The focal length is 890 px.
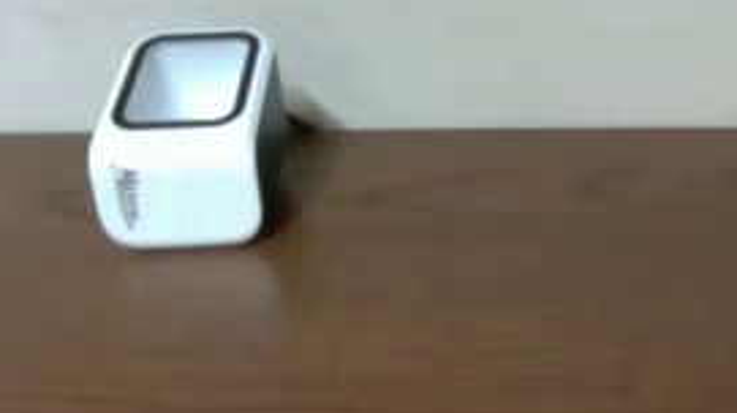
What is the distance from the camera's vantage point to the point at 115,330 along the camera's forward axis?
1.470ft

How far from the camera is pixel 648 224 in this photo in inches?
18.54

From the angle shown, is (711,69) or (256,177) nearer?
(256,177)

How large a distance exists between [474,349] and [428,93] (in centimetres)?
25.9

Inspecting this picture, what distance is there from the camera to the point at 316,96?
0.63m

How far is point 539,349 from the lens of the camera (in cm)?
38.5

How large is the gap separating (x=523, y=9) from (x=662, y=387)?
0.978 feet

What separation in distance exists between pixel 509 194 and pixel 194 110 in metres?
0.18

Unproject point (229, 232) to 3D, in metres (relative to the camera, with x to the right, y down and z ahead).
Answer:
(-0.070, 0.015, 0.498)

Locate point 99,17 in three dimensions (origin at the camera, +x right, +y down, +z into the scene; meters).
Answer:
(-0.170, -0.123, 0.638)

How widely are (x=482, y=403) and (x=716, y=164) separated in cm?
26.2

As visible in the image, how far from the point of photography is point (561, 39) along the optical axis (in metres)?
0.57

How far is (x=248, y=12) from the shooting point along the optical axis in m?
0.61

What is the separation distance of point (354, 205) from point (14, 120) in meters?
0.29

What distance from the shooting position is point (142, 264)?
19.75 inches

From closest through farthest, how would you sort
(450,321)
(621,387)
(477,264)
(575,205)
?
(621,387) < (450,321) < (477,264) < (575,205)

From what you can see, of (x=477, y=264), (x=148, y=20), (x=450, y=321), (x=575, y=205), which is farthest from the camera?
(x=148, y=20)

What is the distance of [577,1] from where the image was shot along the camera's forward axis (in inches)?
21.95

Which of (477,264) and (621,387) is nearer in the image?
(621,387)

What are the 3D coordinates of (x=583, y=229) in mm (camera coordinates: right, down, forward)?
(119, 12, 474)

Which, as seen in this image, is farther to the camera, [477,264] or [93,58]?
[93,58]

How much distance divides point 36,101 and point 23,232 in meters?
0.16

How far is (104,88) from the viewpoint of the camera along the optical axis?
66.3 cm
